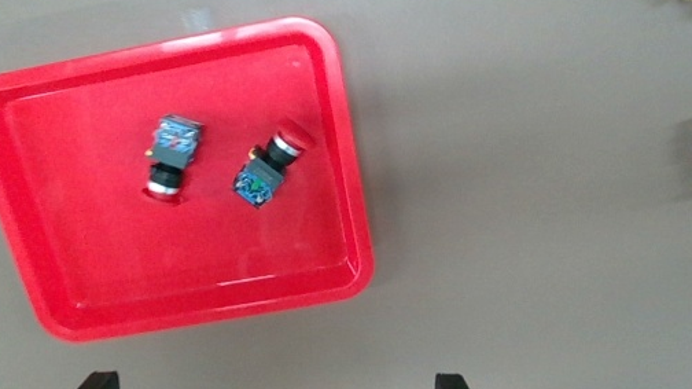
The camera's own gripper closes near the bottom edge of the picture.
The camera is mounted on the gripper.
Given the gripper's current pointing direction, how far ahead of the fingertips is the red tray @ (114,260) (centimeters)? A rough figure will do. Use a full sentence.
In the gripper's forward direction, the gap from the tips to the red tray @ (114,260) measures 36cm.
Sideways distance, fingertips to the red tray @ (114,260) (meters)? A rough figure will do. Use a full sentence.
To line the gripper up with the red tray @ (114,260), it needs to move 0.19m left.
